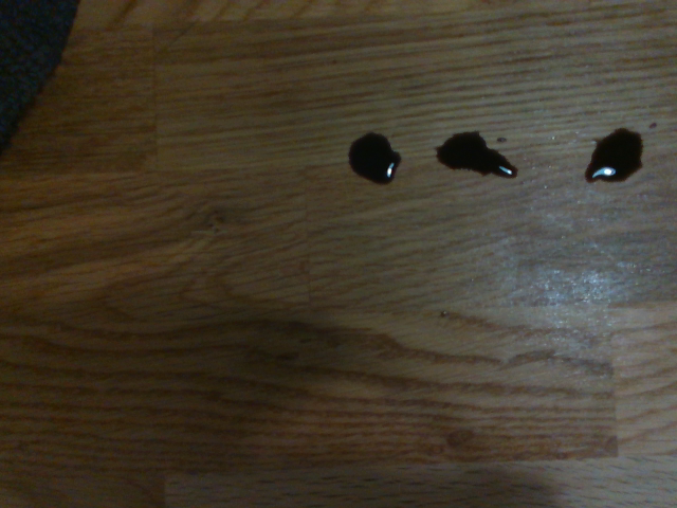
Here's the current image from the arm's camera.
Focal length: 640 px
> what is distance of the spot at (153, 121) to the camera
Maybe 0.209 m.
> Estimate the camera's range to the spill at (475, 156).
Close to 0.208 m.
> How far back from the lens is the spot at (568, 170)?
I'd estimate 0.207 m.
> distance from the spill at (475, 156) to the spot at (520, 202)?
Around 0.021 m, point to point.
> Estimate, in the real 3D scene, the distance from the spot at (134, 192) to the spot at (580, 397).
It's about 0.156 m.
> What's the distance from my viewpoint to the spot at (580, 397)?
Roughly 0.204 m.
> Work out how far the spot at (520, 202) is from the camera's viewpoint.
Around 0.207 m.
